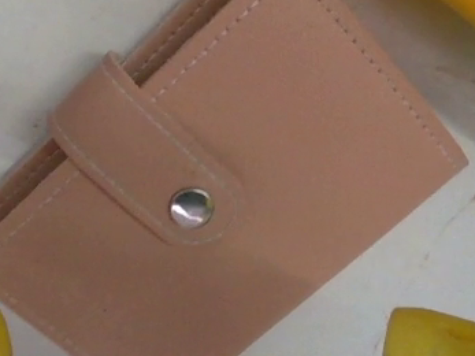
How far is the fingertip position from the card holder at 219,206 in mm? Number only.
34
